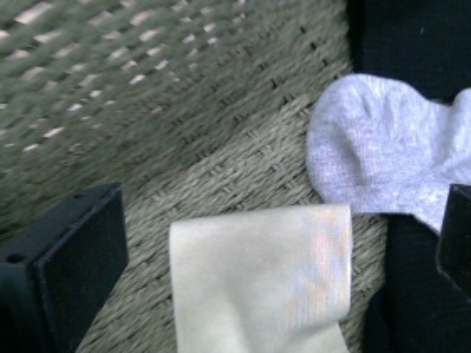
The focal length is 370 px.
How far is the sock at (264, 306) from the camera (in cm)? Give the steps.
Real span ~ 7.4 cm
Opposite edges: (174, 311), (348, 303)
Span in the image = sqrt((348 - 174)**2 + (311 - 303)**2) = 174 px
Distance = focal length * real span / span in the image = 370 * 7.4 / 174 = 15.7 cm
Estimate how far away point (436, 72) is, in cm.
17.7
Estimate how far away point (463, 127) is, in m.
0.164
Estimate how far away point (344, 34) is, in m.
0.186
